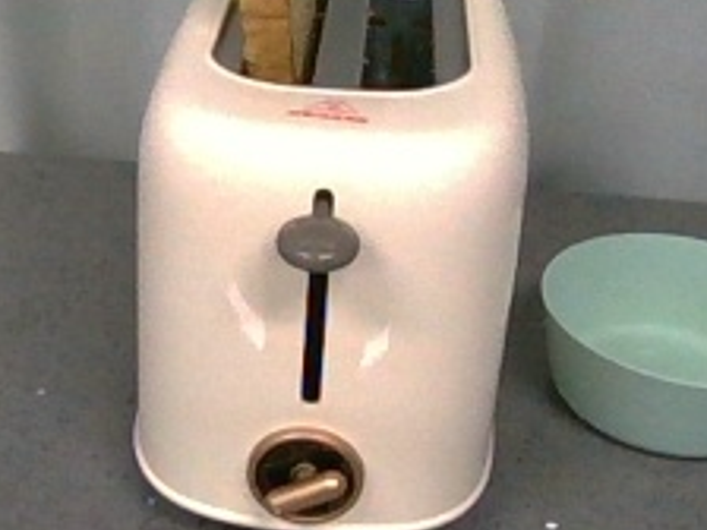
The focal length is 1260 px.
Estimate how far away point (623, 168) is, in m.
0.720
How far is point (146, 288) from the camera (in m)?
0.422
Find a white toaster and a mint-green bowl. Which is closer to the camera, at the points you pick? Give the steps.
White toaster: pixel (326, 219), depth ≈ 36.5 cm
Mint-green bowl: pixel (692, 345), depth ≈ 57.3 cm
Comparison: 36.5 < 57.3
Closer: white toaster
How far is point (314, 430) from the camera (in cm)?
41.1
